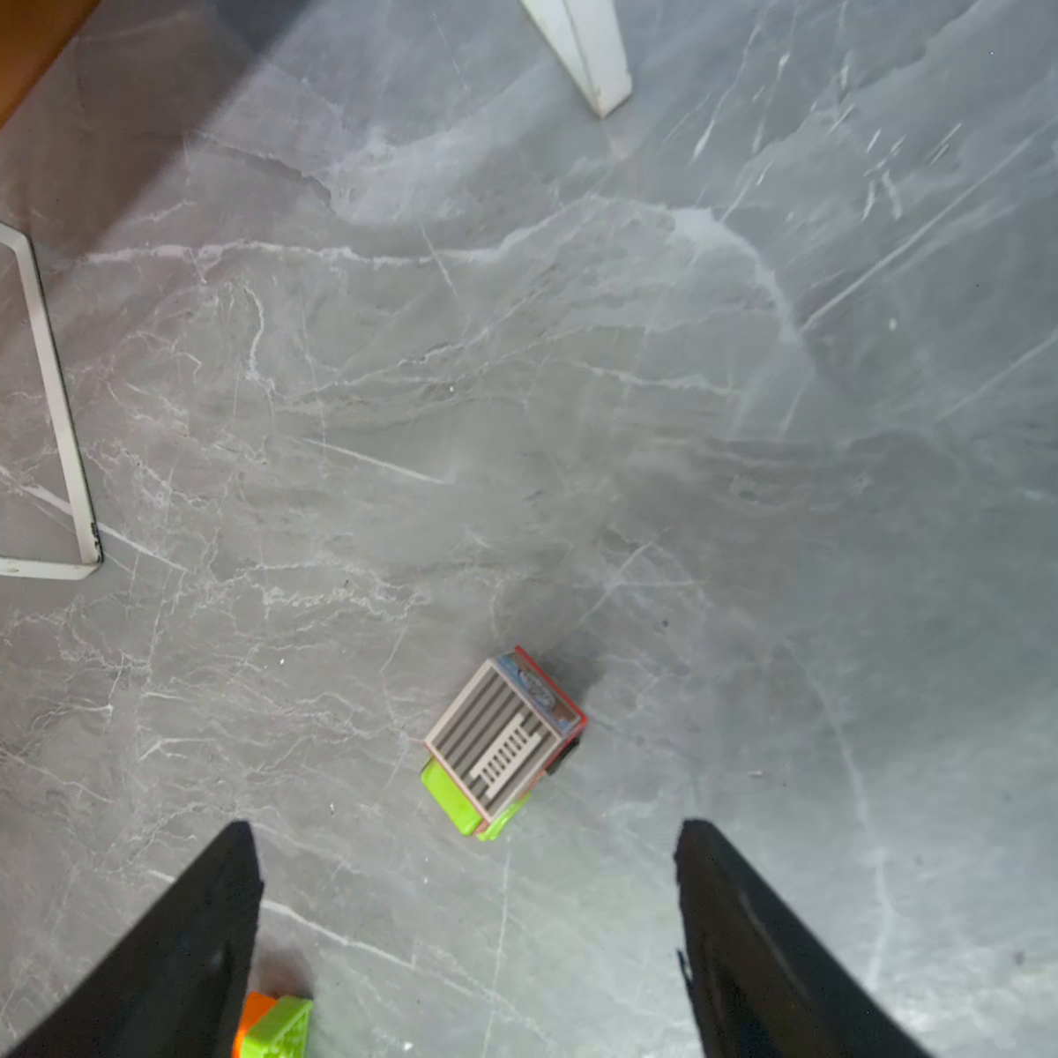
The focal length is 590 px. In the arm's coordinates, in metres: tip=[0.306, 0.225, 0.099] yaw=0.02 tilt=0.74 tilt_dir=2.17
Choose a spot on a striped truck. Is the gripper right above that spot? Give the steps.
Striped truck: pixel (500, 741)
Going straight down, the gripper lands at: (606, 744)
Error right in the picture: about -0.018 m
Error up in the picture: about 0.005 m
Picture right, in the arm's axes = (cos(yaw), sin(yaw)) = (cos(0.02), sin(0.02)) = (1.000, 0.020)
Picture up, in the arm's axes = (-sin(yaw), cos(yaw)) = (-0.020, 1.000)
Move = error right * picture right + error up * picture up = -0.018 * (1.000, 0.020) + 0.005 * (-0.020, 1.000) = (-0.018, 0.005) m
Goal = tip + move = (0.306, 0.225) + (-0.018, 0.005) = (0.288, 0.230) m
Distance to move = sqrt((-0.018)^2 + 0.005^2) = 0.019 m
Lined up (within 0.02 m)? 0.019 < 0.02, so yes
